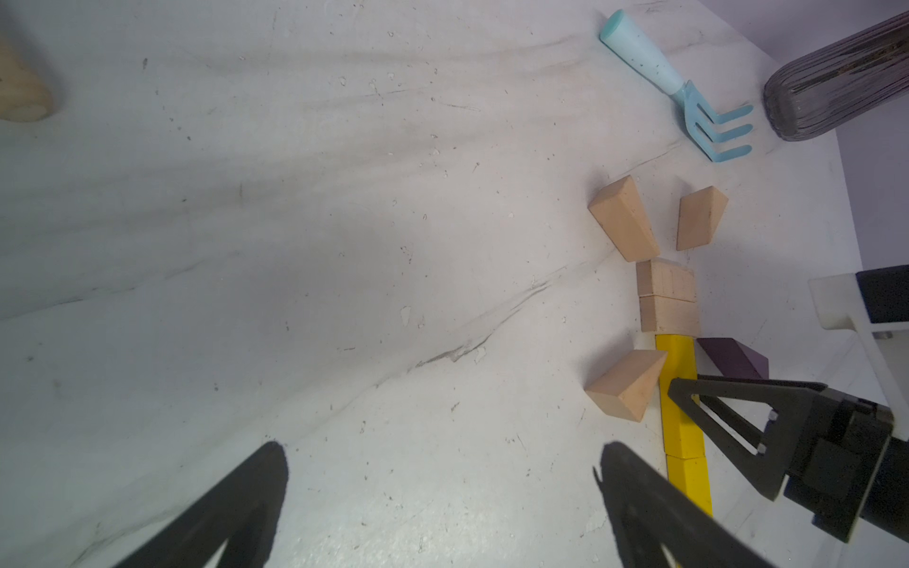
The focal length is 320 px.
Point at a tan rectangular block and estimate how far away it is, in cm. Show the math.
Location: (667, 314)
Endpoints: (668, 334), (671, 298)
Apparent span = √((671 - 668)² + (334 - 298)²) = 36 px
Physical span ≈ 2.9 cm
Depth = focal length × physical span / apparent span = 320 × 2.9 / 36 = 25.8 cm
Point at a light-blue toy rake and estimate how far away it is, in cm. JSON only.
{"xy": [623, 36], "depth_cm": 30.5}
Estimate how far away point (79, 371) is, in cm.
13.4
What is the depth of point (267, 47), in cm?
18.6
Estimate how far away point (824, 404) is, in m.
0.199
